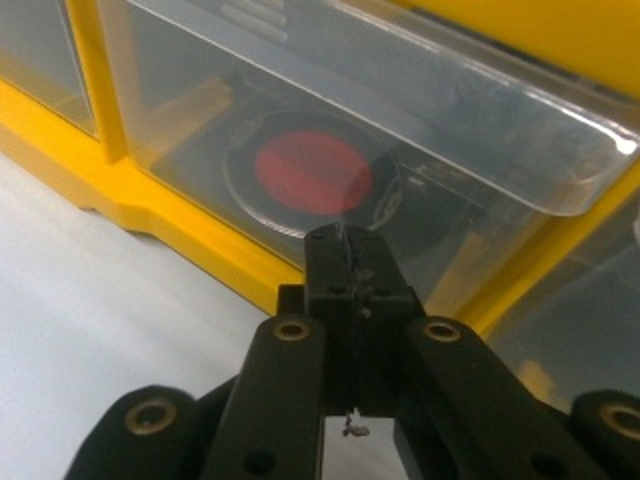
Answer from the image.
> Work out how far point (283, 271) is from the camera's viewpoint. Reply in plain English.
Point (283, 271) sits about 13.2 centimetres away.
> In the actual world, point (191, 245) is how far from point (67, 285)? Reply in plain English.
roughly 4.5 centimetres
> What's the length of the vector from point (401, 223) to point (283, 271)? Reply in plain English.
Best guess: 5.6 centimetres.
